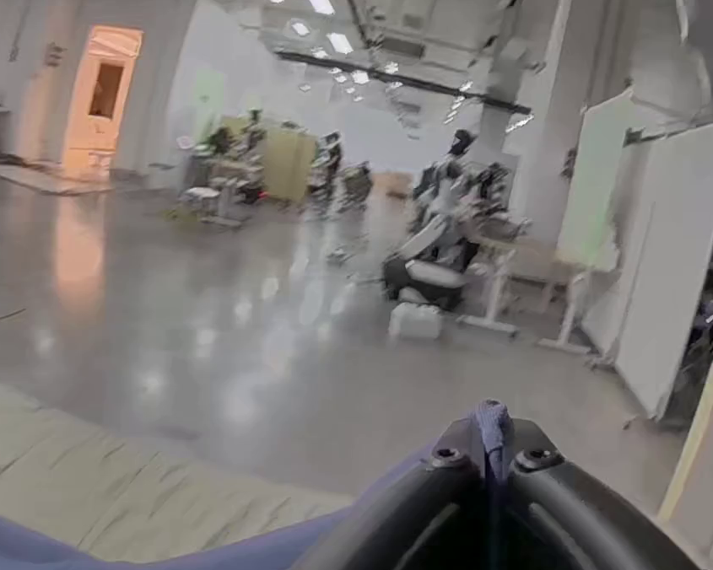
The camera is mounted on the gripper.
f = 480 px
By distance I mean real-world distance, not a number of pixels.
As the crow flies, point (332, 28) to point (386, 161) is 2.2 meters.
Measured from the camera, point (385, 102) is 6.4 meters away.
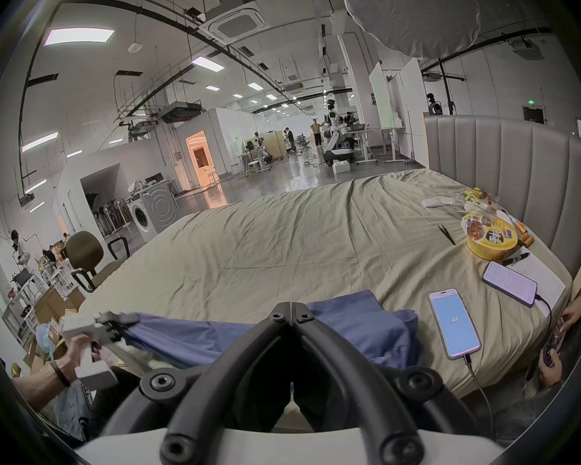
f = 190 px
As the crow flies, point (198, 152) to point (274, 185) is 5.0 meters.
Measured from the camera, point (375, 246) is 0.5 meters away.
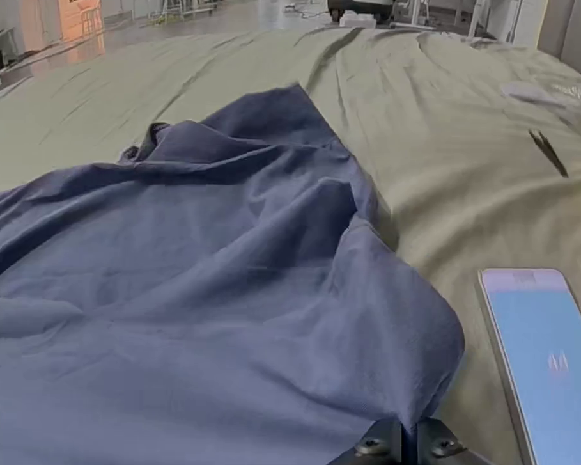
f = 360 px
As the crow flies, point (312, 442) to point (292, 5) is 5.8 meters.
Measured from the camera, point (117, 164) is 0.3 meters away.
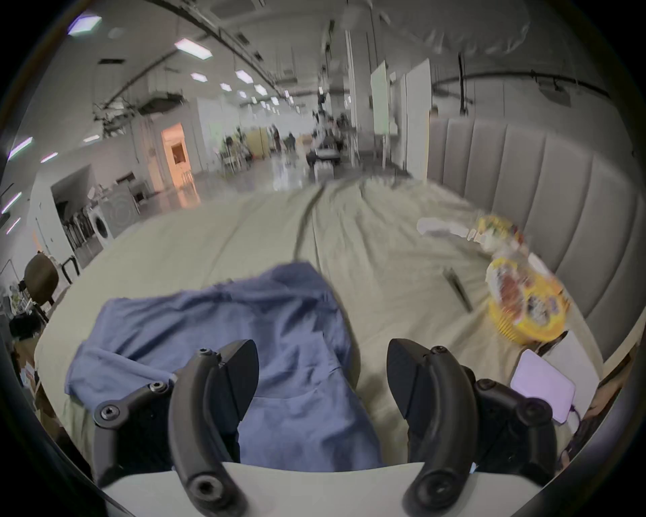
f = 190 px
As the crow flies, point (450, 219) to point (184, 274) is 0.8 meters.
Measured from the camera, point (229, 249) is 0.5 meters away.
